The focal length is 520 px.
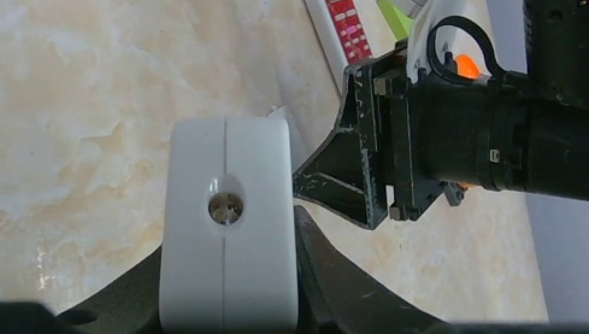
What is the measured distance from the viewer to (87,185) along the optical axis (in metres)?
0.262

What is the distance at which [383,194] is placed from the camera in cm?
32.6

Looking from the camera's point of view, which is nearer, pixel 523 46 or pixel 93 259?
pixel 93 259

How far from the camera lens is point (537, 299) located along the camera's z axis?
0.730m

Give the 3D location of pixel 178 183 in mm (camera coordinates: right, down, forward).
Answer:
(-18, 3, 82)

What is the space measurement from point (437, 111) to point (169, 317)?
0.784 ft

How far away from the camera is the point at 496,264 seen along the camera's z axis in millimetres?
646

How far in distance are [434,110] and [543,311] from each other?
0.571 meters

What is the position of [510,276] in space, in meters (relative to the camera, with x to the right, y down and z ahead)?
(0.264, 0.135, 0.670)

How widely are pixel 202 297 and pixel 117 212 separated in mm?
212

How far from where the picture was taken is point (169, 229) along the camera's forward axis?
0.079 m

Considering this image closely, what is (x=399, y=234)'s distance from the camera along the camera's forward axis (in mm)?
487

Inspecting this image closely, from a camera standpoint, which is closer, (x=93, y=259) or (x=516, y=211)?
(x=93, y=259)

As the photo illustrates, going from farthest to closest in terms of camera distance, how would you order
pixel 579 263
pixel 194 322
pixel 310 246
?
pixel 579 263, pixel 310 246, pixel 194 322

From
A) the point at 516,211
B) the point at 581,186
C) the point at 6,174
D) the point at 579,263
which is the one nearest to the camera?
the point at 6,174

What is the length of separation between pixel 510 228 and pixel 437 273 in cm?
21.6

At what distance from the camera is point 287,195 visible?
3.29 inches

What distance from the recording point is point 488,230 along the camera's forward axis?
2.108 ft

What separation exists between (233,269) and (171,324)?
1.2 cm

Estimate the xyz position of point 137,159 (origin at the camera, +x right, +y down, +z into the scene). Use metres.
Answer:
(-0.089, -0.004, 0.287)

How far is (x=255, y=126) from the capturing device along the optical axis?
8.7 centimetres

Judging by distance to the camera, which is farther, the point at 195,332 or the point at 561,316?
the point at 561,316

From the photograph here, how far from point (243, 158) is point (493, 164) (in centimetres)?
22.1
